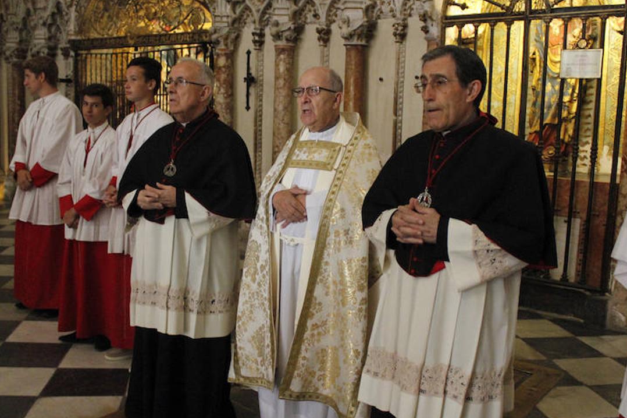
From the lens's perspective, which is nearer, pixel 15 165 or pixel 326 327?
pixel 326 327

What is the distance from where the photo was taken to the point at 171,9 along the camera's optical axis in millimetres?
9610

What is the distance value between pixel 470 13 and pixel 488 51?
99cm

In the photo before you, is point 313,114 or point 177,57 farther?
point 177,57

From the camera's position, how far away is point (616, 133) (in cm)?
570

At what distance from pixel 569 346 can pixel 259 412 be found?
2579 mm

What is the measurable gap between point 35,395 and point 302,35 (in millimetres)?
4937

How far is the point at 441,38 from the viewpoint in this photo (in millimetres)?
6424

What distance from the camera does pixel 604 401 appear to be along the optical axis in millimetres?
4064

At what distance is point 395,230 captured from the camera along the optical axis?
2.48m

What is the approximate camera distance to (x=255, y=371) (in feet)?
10.7

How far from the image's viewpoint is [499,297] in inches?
96.4

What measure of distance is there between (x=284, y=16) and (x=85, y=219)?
3.77 m

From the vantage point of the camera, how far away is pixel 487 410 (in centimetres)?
240

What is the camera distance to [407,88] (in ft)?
22.0

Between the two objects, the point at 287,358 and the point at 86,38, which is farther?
the point at 86,38

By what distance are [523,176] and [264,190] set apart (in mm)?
1340

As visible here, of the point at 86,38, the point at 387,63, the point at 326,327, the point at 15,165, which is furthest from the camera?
the point at 86,38

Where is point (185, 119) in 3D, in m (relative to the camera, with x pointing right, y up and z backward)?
(-0.63, 0.44, -3.45)

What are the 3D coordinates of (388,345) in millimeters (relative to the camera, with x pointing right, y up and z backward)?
(275, -499, -2555)

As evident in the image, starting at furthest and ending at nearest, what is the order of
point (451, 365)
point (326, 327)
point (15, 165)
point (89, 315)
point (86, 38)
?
point (86, 38), point (15, 165), point (89, 315), point (326, 327), point (451, 365)

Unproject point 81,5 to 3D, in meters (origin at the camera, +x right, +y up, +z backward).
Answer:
(-3.35, 2.93, -10.11)

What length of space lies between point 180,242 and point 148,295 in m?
0.31
